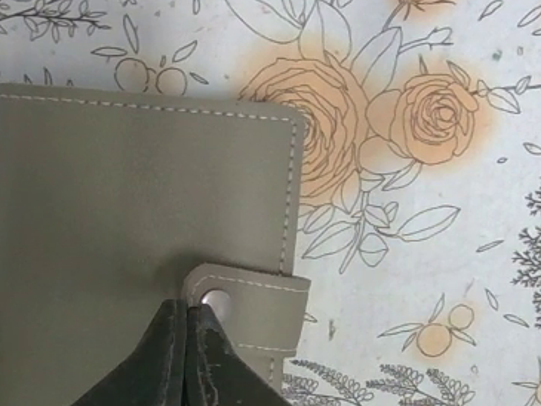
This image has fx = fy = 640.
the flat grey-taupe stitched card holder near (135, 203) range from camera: 154 millimeters
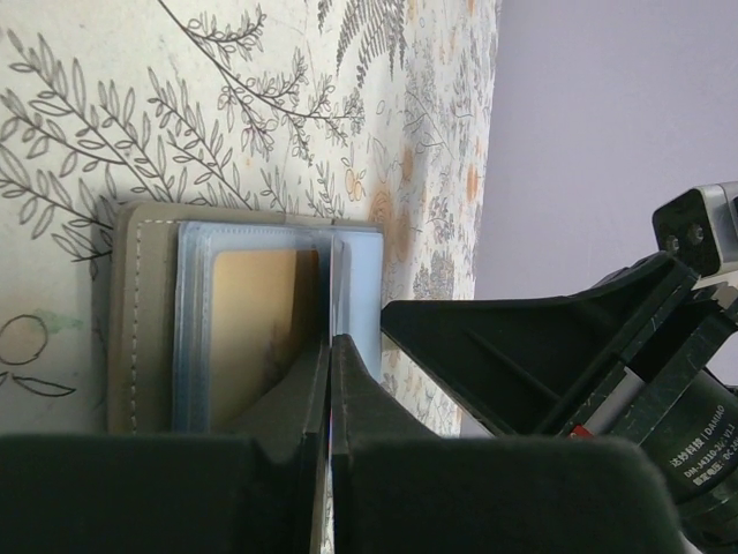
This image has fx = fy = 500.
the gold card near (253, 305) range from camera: 116 millimeters
